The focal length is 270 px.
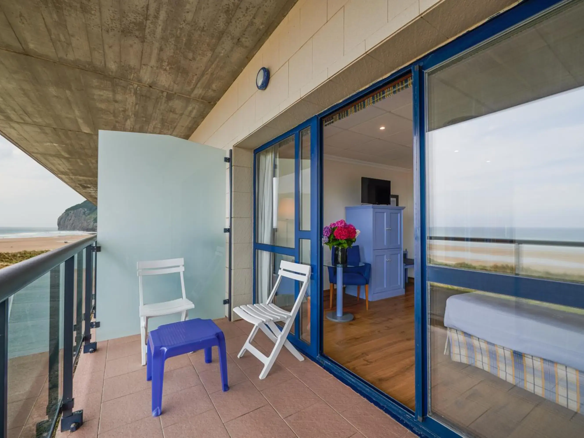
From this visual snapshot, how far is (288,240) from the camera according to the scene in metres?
2.88

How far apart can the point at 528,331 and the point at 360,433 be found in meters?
1.08

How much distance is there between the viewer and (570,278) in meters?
1.07

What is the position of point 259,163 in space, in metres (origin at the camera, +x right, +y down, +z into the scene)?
(-0.45, -0.73, 3.51)

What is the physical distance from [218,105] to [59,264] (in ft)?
10.4

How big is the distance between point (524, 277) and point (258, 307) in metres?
1.97

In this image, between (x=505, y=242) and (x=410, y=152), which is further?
(x=410, y=152)

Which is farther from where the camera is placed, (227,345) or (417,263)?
(227,345)

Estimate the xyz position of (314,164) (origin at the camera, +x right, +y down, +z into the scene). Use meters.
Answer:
(0.20, -0.52, 2.50)

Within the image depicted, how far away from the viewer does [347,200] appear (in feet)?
18.2

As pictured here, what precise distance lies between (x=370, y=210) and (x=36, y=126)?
20.0 feet

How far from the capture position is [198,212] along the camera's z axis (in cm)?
332

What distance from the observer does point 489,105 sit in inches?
52.9

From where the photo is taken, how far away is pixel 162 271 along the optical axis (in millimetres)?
2836

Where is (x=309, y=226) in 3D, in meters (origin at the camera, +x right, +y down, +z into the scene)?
(0.17, 0.07, 2.57)

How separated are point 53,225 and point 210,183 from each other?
559cm

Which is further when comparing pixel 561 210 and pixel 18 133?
pixel 18 133

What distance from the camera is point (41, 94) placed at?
11.1ft

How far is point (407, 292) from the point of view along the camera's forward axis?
526cm

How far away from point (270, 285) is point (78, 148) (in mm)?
5780

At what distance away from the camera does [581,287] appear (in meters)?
1.04

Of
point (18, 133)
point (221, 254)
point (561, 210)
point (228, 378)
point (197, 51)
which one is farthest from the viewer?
point (18, 133)

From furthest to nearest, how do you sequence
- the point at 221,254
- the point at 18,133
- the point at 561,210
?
1. the point at 18,133
2. the point at 221,254
3. the point at 561,210
